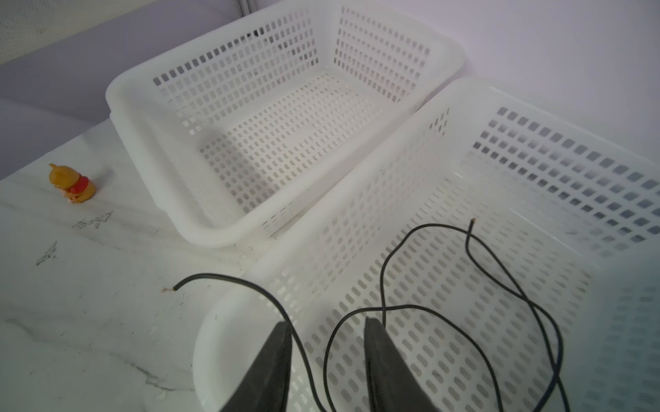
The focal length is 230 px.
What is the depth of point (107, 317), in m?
0.241
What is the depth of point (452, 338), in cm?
21.5
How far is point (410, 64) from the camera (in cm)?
31.6
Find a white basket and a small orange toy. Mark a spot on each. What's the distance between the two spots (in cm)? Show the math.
White basket: at (246, 117), depth ≈ 36.9 cm
Small orange toy: at (76, 187), depth ≈ 29.7 cm
Offset in the image plane ≈ 22.2 cm
Depth offset = 36.9 - 29.7 = 7.2 cm
Straight-line distance = √(offset in the image plane² + depth offset²) = √(22.2² + 7.2²) = 23.3 cm
